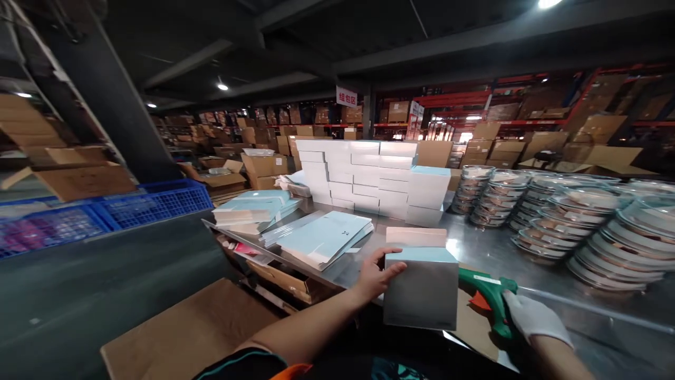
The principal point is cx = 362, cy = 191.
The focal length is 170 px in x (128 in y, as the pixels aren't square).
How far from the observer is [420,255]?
0.341 metres

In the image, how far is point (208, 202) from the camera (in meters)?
2.458

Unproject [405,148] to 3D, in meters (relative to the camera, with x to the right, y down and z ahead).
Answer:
(0.162, -0.216, 0.630)

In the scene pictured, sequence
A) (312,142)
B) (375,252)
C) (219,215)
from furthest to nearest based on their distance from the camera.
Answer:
(312,142) > (219,215) > (375,252)

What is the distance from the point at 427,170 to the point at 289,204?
0.692m

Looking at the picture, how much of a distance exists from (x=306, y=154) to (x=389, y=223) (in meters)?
0.643

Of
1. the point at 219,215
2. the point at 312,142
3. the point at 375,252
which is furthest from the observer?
the point at 312,142

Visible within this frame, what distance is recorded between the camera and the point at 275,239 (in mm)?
623

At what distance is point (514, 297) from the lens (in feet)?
1.199

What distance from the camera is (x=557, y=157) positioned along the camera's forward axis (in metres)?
1.927

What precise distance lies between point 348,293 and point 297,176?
1057mm

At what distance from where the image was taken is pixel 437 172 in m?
0.651

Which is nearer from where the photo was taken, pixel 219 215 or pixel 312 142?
pixel 219 215

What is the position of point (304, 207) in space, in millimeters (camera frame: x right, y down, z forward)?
(-398, 142, 1150)

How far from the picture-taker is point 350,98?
4.679 metres

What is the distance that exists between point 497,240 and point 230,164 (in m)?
3.850

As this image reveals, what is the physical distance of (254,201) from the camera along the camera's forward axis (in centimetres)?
73.0

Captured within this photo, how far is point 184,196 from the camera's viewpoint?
2174 mm

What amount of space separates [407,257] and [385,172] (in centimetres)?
48.1

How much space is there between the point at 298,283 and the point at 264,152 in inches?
112.91

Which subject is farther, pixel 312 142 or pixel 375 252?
pixel 312 142

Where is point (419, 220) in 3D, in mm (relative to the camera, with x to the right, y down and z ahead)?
(257, 176, 757)
